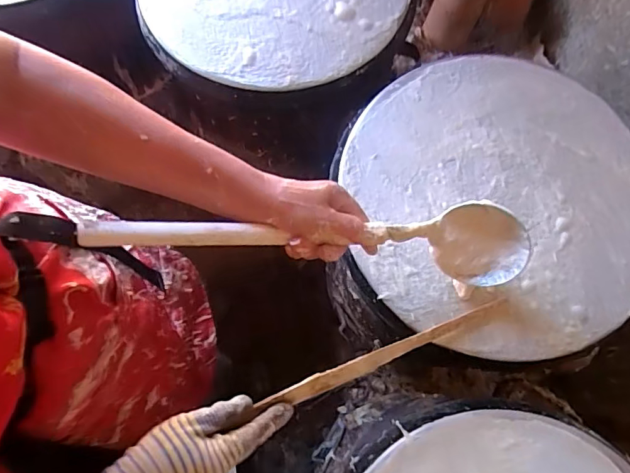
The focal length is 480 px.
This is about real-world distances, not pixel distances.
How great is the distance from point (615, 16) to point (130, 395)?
965mm

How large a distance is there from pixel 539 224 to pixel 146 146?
1.422ft

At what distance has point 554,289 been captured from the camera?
0.533 m

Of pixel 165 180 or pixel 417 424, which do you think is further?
pixel 417 424

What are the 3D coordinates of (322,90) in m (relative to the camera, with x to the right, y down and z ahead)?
(0.010, -0.190, 0.617)

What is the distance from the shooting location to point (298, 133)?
28.60 inches

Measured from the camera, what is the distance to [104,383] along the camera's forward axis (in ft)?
1.476

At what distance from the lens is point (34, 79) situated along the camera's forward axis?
33.9 centimetres

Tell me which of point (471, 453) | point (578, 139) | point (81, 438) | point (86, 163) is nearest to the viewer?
point (86, 163)

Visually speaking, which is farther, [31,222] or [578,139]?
[578,139]

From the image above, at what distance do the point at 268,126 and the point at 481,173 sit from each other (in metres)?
0.321

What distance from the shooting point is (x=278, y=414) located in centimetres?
47.0

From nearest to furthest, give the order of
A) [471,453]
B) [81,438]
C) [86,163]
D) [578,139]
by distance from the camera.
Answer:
[86,163]
[81,438]
[471,453]
[578,139]

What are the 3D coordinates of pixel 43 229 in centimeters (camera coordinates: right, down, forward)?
(-23.8, -0.6, 41.7)

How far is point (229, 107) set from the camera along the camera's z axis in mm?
686

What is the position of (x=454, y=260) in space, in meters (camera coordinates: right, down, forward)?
(0.145, 0.025, 0.496)

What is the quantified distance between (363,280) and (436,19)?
2.553 feet

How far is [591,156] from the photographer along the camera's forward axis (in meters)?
0.581

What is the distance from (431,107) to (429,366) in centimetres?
55.0

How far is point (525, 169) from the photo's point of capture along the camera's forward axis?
1.875 ft

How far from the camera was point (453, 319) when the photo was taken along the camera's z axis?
0.509 metres

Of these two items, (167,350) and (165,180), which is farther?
(167,350)

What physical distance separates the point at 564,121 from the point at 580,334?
26.1 cm
